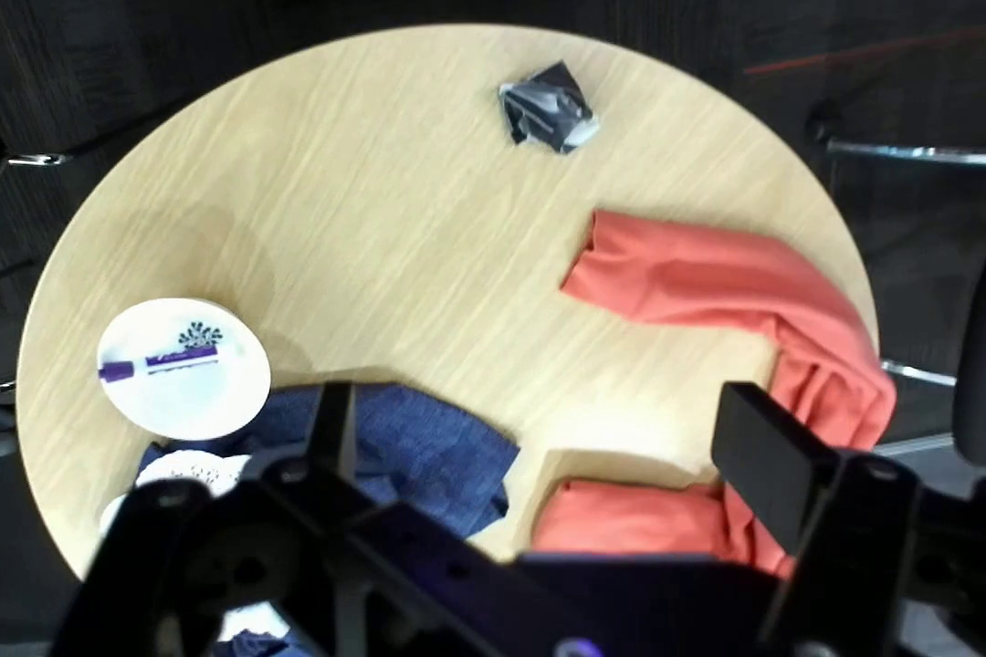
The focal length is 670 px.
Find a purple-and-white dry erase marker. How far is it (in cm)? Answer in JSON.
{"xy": [148, 366], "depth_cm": 60.4}
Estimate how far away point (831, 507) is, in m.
0.098
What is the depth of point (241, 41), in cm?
122.7
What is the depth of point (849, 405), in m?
0.654
